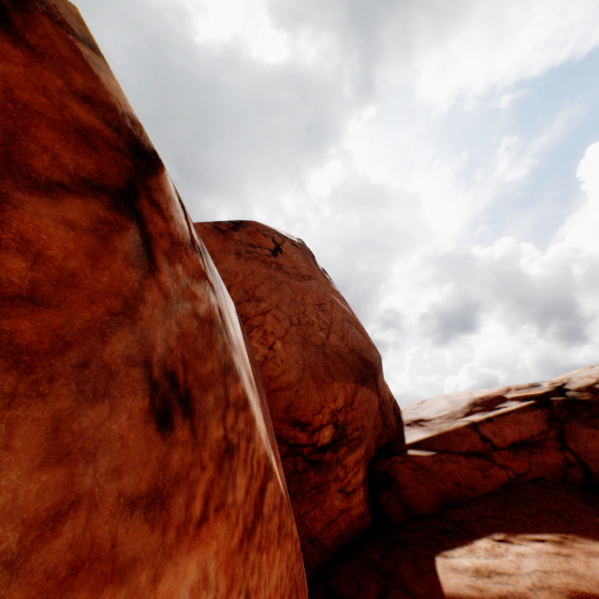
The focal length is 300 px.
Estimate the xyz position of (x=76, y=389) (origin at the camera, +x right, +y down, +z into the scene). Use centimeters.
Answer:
(-85, 35, 115)

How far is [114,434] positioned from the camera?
4.21 feet

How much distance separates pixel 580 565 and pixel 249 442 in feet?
29.1

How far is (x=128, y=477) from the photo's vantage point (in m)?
1.32

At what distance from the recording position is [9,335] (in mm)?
1007

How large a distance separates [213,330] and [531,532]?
33.2ft

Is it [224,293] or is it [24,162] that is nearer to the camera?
[24,162]

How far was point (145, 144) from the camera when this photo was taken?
190 centimetres

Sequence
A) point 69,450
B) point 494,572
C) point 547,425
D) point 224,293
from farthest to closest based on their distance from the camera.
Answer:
point 547,425 > point 494,572 > point 224,293 > point 69,450

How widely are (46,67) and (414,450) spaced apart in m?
12.5

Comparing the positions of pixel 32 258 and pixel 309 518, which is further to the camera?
pixel 309 518

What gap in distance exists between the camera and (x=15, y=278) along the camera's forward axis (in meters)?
1.07

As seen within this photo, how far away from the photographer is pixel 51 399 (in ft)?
3.45

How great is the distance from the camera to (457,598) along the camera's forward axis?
20.3 feet

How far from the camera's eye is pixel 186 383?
185 cm

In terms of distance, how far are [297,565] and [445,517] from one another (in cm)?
745

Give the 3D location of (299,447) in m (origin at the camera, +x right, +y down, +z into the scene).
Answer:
(0.01, 4.13, 8.34)

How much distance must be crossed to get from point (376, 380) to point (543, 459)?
5.81 metres

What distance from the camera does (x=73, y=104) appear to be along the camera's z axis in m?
1.53

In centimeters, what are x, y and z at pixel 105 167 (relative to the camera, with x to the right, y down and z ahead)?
(-102, -70, 157)

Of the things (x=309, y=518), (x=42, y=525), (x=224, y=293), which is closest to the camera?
(x=42, y=525)

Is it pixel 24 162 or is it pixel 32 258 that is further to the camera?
pixel 24 162

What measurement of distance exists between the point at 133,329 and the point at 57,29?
1749 mm
